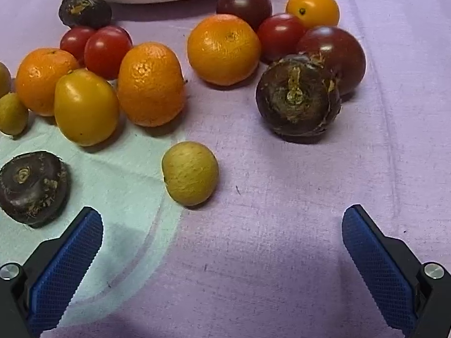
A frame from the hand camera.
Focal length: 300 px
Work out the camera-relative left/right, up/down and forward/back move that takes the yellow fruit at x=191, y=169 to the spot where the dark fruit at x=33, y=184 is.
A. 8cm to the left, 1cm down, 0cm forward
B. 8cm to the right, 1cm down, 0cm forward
A
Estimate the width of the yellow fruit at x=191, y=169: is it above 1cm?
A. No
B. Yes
B
